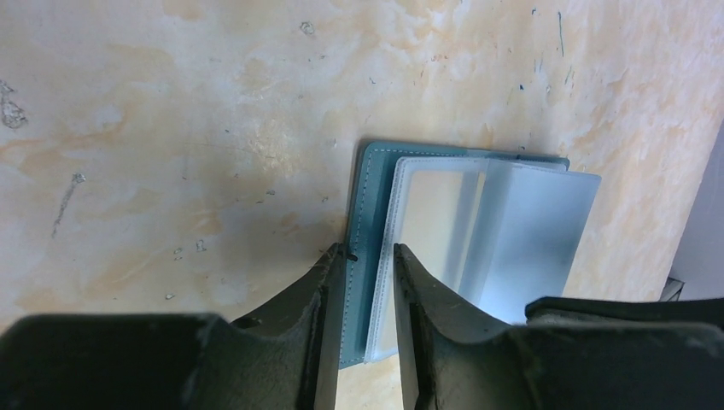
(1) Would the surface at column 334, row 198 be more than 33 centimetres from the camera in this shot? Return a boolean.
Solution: False
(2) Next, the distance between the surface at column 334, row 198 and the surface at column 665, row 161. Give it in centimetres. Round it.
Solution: Approx. 37 centimetres.
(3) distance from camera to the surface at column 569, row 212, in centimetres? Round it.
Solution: Approx. 20 centimetres.
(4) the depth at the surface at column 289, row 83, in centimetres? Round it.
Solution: Approx. 12 centimetres.
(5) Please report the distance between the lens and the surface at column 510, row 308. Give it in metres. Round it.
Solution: Approx. 0.21 metres.
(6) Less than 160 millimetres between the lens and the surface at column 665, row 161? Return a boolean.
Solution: False
